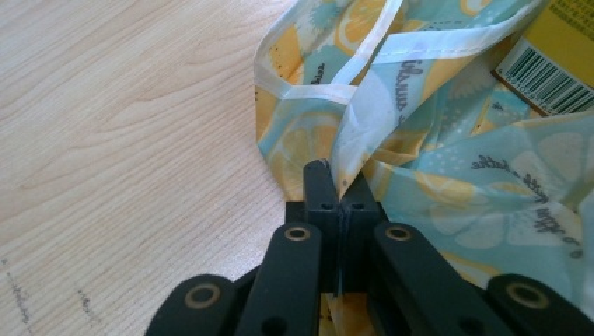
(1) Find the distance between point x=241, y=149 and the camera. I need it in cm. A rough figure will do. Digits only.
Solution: 13
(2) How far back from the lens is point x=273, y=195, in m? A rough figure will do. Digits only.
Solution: 0.12
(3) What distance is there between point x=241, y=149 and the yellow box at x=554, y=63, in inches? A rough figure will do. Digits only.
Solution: 5
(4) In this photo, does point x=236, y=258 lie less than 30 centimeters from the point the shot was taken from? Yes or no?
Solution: Yes
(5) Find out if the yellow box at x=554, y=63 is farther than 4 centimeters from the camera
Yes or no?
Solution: Yes
